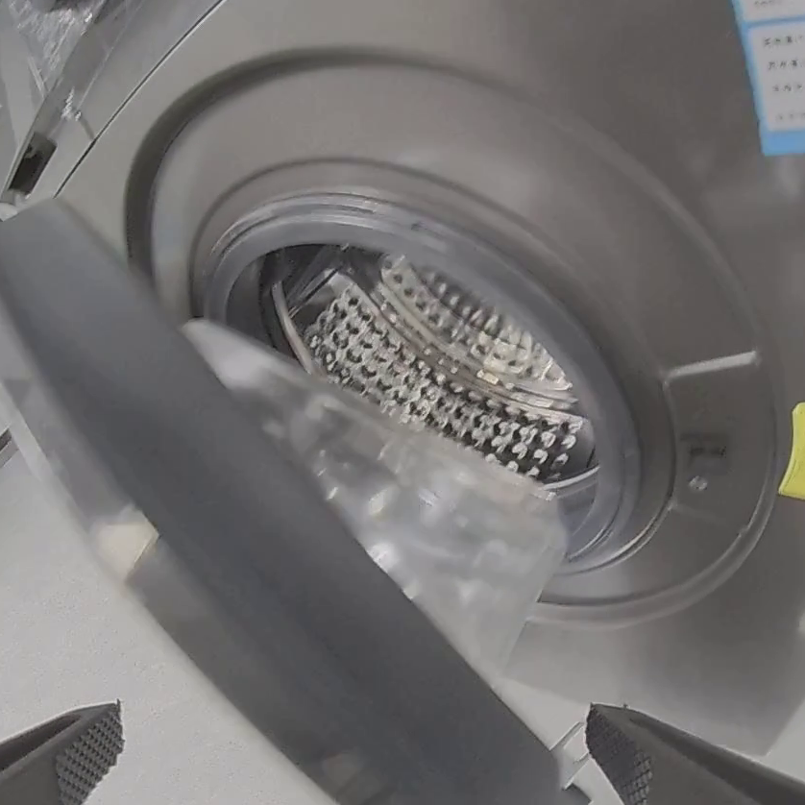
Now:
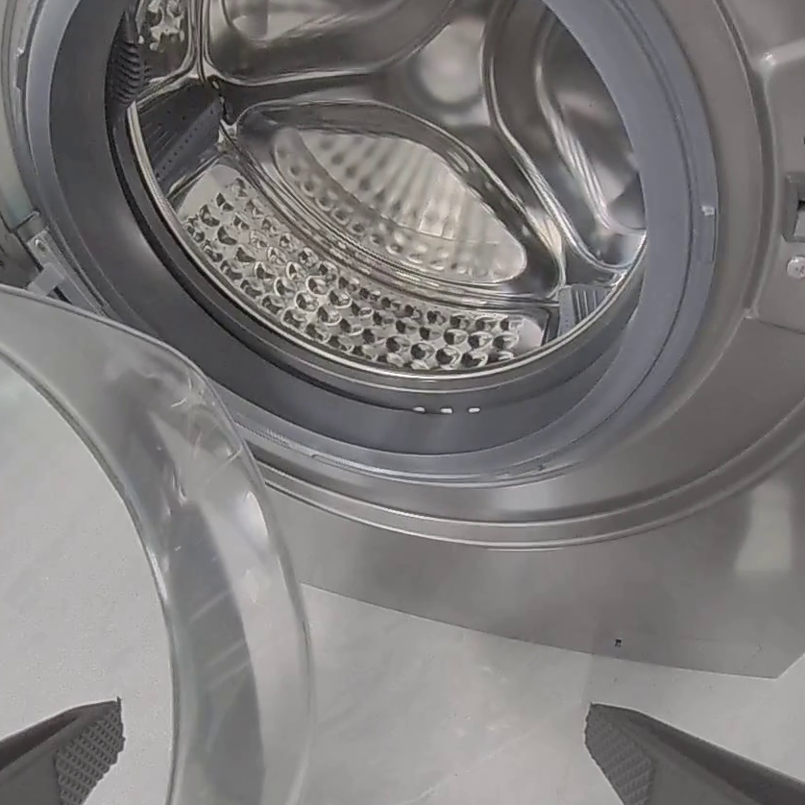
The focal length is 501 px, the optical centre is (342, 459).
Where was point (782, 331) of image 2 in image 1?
[691, 520]
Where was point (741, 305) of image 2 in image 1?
[661, 501]
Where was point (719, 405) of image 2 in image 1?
[658, 556]
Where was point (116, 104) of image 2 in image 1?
[267, 283]
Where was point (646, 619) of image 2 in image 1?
[638, 694]
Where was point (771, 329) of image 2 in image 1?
[683, 517]
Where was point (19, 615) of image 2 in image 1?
[123, 616]
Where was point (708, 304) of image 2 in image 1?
[639, 498]
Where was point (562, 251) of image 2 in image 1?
hidden
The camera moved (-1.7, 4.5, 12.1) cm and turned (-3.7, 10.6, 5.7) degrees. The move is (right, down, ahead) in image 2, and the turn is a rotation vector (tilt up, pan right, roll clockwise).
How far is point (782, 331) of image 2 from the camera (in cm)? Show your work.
Match in image 1: (691, 520)
Lens distortion: too large to triangulate
Estimated depth: about 13.8 cm
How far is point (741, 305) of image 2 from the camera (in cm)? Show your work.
Match in image 1: (661, 501)
Lens distortion: too large to triangulate
Estimated depth: about 14.1 cm
